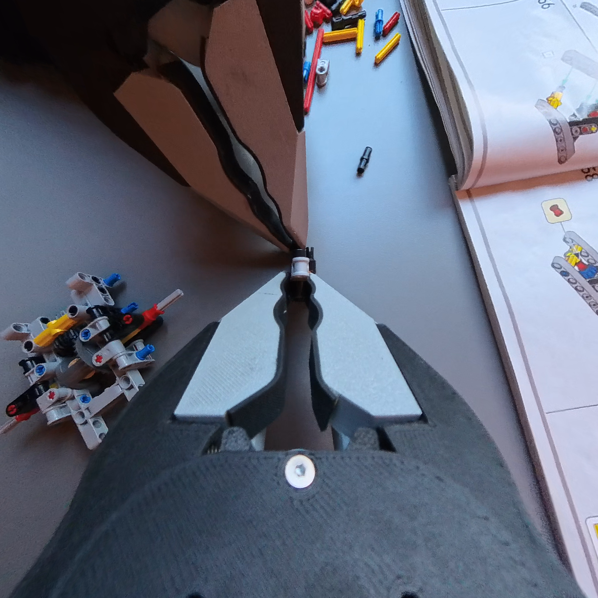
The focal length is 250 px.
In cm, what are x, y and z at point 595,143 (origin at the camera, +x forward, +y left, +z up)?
(13.2, -15.6, 8.2)

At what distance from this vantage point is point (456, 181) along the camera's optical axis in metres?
0.151

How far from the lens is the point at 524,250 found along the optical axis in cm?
14.2

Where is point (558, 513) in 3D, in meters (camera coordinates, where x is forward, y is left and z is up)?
(0.123, -0.128, -0.105)

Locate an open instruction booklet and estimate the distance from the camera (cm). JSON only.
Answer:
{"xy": [533, 97], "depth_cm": 13.4}

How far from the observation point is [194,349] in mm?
83

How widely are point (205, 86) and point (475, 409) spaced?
273 mm

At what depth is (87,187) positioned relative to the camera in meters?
0.180

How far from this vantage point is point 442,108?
0.501 feet

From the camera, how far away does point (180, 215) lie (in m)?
0.171

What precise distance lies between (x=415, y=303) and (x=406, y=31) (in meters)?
0.191

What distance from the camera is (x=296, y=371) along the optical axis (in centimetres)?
14.9

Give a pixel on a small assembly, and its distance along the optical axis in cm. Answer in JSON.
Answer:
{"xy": [301, 267], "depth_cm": 11.6}

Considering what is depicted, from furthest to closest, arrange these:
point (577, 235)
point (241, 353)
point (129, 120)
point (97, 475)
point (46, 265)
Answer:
point (46, 265), point (577, 235), point (129, 120), point (241, 353), point (97, 475)

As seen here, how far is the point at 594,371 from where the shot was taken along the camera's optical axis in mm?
131

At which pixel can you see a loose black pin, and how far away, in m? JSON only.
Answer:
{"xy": [364, 160], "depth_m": 0.159}

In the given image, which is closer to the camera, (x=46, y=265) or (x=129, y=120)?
(x=129, y=120)

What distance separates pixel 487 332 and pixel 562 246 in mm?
63

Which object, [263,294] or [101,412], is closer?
[263,294]

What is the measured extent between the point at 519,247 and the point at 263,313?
0.151m
